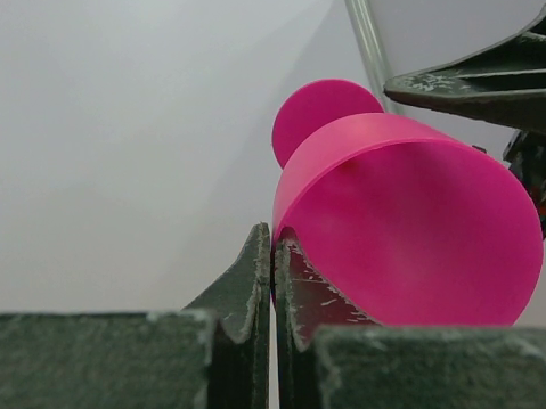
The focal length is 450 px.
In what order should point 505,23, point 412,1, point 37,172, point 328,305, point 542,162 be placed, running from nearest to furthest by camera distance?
1. point 328,305
2. point 542,162
3. point 37,172
4. point 505,23
5. point 412,1

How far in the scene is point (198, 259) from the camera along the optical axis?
27.23 inches

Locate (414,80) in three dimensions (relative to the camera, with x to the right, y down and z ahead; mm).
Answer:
(65, -57, 201)

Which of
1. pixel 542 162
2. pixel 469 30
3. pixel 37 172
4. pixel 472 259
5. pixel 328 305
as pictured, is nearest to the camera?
pixel 328 305

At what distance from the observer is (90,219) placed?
628mm

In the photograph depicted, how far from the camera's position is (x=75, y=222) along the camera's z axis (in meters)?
0.62

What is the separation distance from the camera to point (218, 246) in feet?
2.33

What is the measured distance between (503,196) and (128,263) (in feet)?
1.90

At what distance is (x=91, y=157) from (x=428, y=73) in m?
0.55

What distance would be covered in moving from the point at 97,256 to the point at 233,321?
60.2cm

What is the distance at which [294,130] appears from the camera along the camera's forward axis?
0.912 feet

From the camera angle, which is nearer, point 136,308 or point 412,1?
point 136,308

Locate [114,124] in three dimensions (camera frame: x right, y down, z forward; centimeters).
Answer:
(-24.0, -12.1, 66.8)

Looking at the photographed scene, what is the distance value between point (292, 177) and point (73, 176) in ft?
1.85

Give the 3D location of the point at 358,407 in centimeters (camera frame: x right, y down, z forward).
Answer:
(0.6, 1.4, 3.1)

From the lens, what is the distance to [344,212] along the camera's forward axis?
19.8 cm

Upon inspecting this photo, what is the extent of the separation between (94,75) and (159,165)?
169mm

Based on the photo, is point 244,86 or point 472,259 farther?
point 244,86

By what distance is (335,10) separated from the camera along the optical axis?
3.066 feet

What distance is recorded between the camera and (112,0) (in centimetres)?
70.3

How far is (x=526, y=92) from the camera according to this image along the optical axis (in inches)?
7.01

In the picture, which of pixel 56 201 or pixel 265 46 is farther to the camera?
pixel 265 46

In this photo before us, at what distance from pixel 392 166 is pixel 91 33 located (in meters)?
0.64
